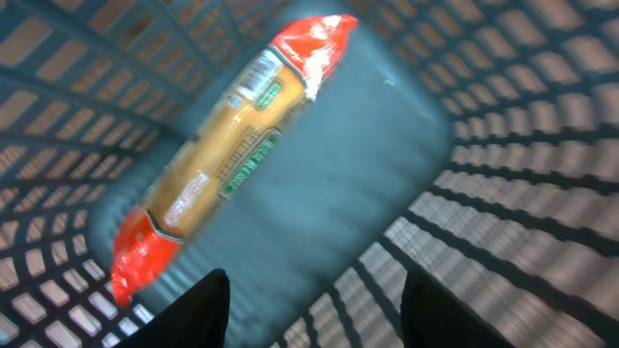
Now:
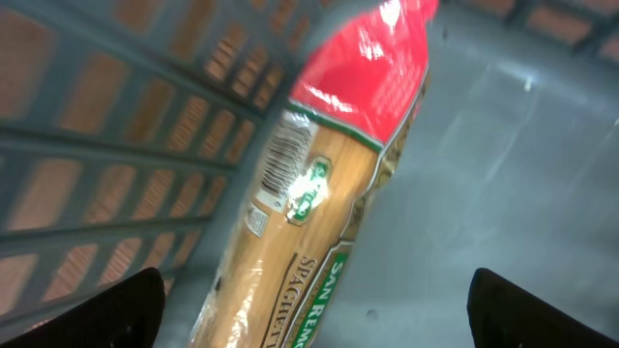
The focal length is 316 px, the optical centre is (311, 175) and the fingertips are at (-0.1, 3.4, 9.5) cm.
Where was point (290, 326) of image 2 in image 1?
[234, 166]
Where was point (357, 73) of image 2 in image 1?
[308, 43]
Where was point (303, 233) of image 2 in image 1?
[258, 115]
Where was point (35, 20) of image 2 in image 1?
out of view
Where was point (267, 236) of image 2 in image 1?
[240, 110]
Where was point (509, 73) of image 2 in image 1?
[381, 72]
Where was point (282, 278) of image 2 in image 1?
[239, 137]
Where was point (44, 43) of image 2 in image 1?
out of view
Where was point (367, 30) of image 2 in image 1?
[320, 23]
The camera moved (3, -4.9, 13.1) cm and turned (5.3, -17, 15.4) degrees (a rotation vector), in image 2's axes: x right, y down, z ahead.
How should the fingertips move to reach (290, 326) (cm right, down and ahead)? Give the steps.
Match in image 1: (234, 166)
Lens distortion: small
Without the rotation = (234, 166) rotated by (-5.3, 17, -15.4) degrees = (332, 203)
Shift in y = 203 - 326 = -123 px
Pixels from centre = 203 - 175 = 28 px
Depth = (focal length * move down - pixels from centre * move ahead) / shift = (316 * (-4.9) - 28 * 13.1) / (-123) = (-1548.4 - 366.8) / (-123) = -1915.2 / (-123) = 15.6 cm
Right of the camera ~ -1.1 cm
Down from the camera ~ 7.6 cm
Offset = (right, down, depth) - fingertips = (-1.1, 7.6, 15.6) - (-0.1, 3.4, 9.5) = (-1.0, 4.2, 6.1) cm
Between the fingers? no
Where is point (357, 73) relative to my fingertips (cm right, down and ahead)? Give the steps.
Match in image 1: (308, 43)
Lens distortion: small
Without the rotation = (308, 43) rotated by (-5.3, 17, -15.4) degrees = (370, 66)
Shift in x = 370 - 357 = 13 px
Pixels from centre = 370 - 311 = 59 px
Depth = (focal length * move right - pixels from centre * move ahead) / shift = (316 * 3 - 59 * 13.1) / 13 = (948 - 772.9) / 13 = 175.1 / 13 = 13.5 cm
Right of the camera = (x - centre x) * depth / focal length = (357 - 311) * 13.5 / 316 = 2.0 cm
Down from the camera = (y - centre y) * depth / focal length = (73 - 175) * 13.5 / 316 = -4.4 cm
Offset = (right, down, depth) - fingertips = (2.0, -4.4, 13.5) - (-0.1, 3.4, 9.5) = (2.1, -7.8, 4.0) cm
Between the fingers? no
